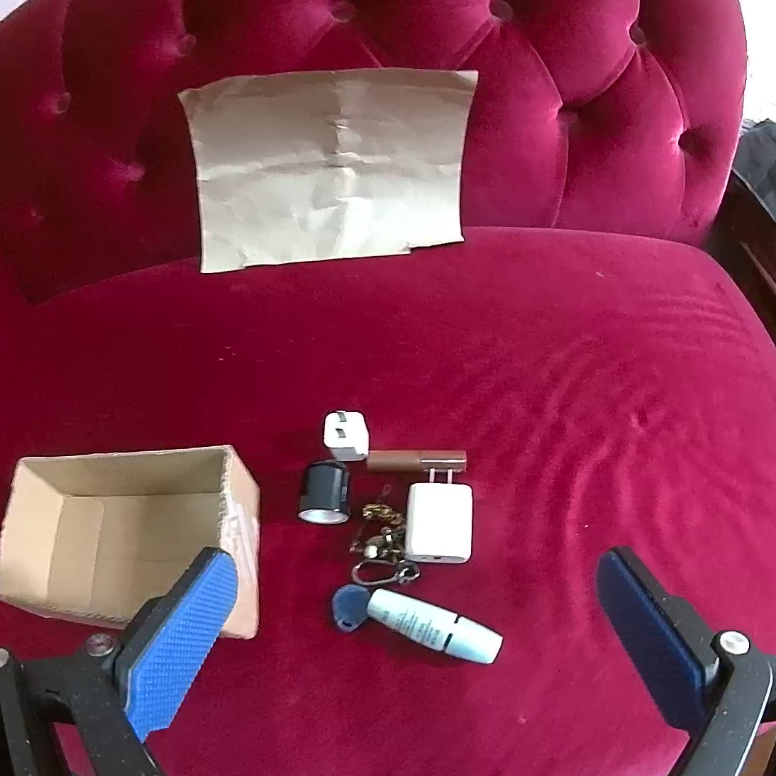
Width of the white charger at x=438, y=528 greater than 0.1 meters? no
I'd like the distance from the camera to the brown tube. 0.313 meters
I want to know how far the cardboard box at x=99, y=532 is from the camera. 0.280 meters
